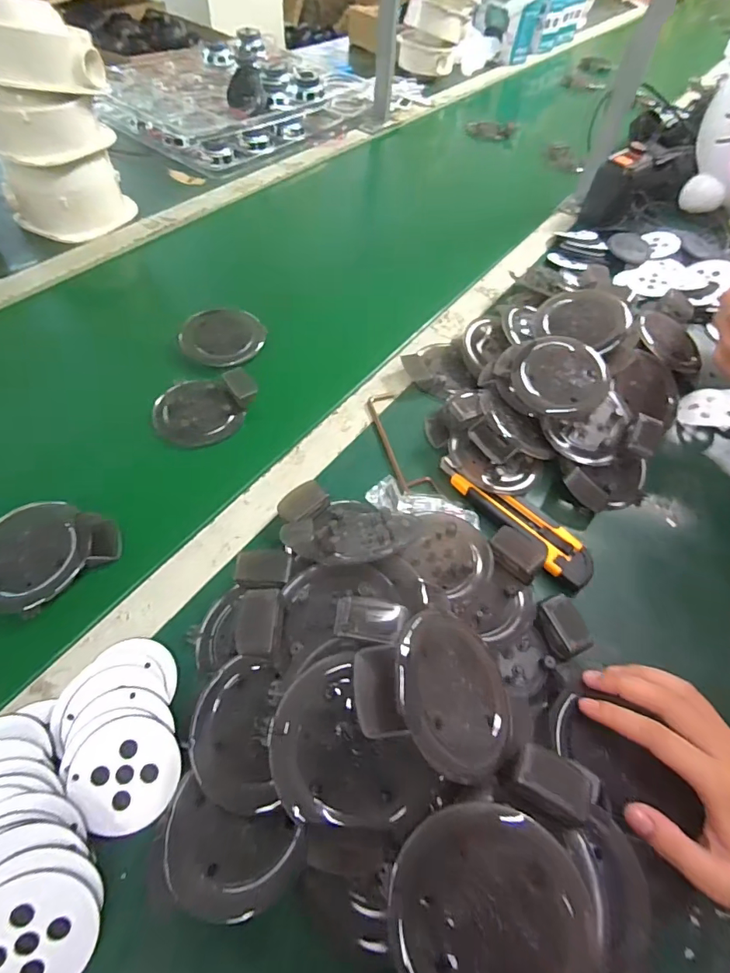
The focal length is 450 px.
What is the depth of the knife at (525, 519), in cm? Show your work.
Opposite edges: (445, 471), (581, 590)
Physical size across the view ≈ 16.0 cm
Size in pixels = √((581 − 445)² + (590 − 471)²) = 181 px
Distance from the camera = focal length × physical size ÷ size in pixels = 450 × 16.0 ÷ 181 = 39.8 cm
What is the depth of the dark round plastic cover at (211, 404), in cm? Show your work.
Opposite edges: (151, 417), (257, 390)
Physical size across the view ≈ 11.1 cm
Size in pixels = √((257 − 151)² + (417 − 390)²) = 109 px
Distance from the camera = focal length × physical size ÷ size in pixels = 450 × 11.1 ÷ 109 = 45.8 cm
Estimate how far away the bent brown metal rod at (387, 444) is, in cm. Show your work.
Opposite edges: (386, 392), (434, 492)
Physical size across the view ≈ 11.1 cm
Size in pixels = √((434 − 386)² + (492 − 392)²) = 111 px
Distance from the camera = focal length × physical size ÷ size in pixels = 450 × 11.1 ÷ 111 = 45.0 cm
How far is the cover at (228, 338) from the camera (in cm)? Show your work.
Opposite edges: (177, 337), (267, 337)
Physical size across the view ≈ 10.1 cm
Size in pixels = 267 − 177 = 90 px
Distance from the camera = focal length × physical size ÷ size in pixels = 450 × 10.1 ÷ 90 = 50.5 cm
